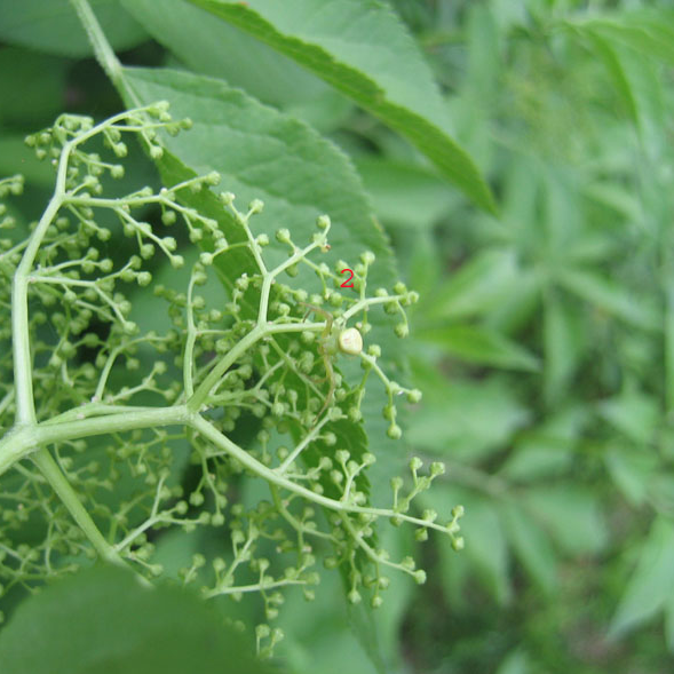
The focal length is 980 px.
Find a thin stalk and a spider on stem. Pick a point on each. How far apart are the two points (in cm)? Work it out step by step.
Thin stalk: at (74, 505), depth ≈ 16.2 cm
Spider on stem: at (332, 348), depth ≈ 17.0 cm
Difference across the image ≈ 5.0 cm
Depth difference = 17.0 − 16.2 = 0.8 cm
Total distance = √(difference across the image² + depth difference²) = √(5.0² + 0.8²) = 5.1 cm
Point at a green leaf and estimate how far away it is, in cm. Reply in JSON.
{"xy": [268, 165], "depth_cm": 19.8}
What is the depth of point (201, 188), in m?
0.184
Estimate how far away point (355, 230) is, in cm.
19.6
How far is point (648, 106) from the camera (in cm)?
26.6
